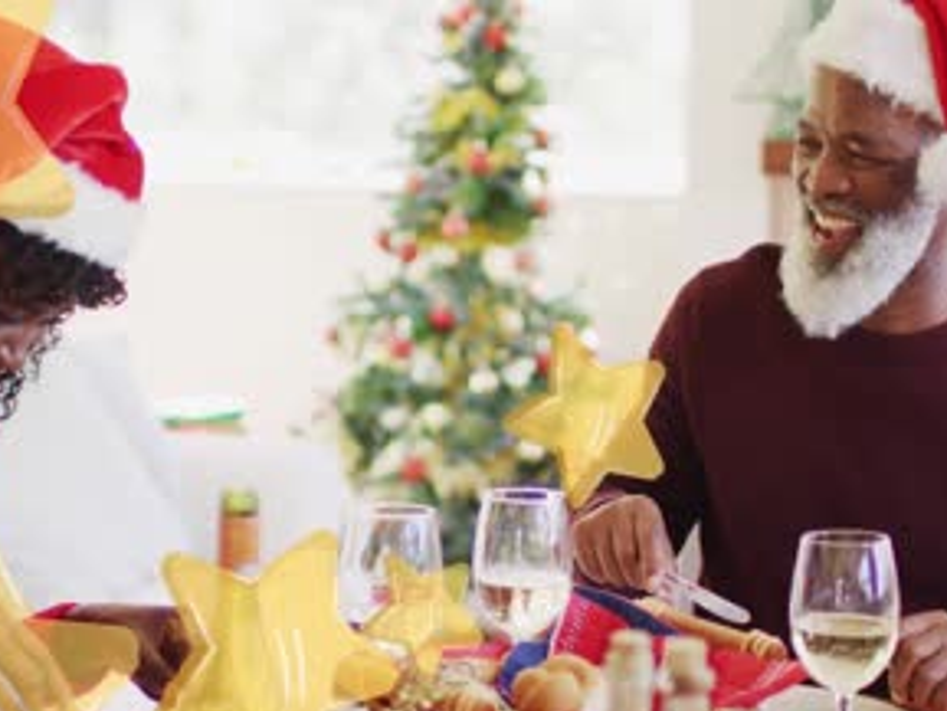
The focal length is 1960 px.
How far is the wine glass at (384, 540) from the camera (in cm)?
157.9
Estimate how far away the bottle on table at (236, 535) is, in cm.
336.3
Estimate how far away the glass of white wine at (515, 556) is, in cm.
159.8
